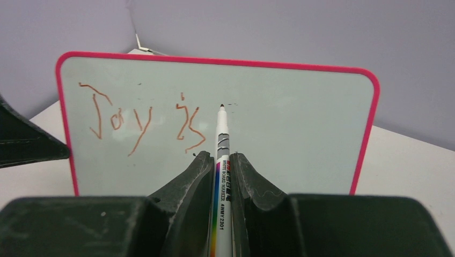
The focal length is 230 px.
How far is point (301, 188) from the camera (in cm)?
28.4
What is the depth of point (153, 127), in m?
0.276
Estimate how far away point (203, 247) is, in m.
0.088
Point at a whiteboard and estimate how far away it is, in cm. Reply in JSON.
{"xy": [141, 101], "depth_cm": 26.8}
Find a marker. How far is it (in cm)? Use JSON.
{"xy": [220, 238], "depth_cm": 9.9}
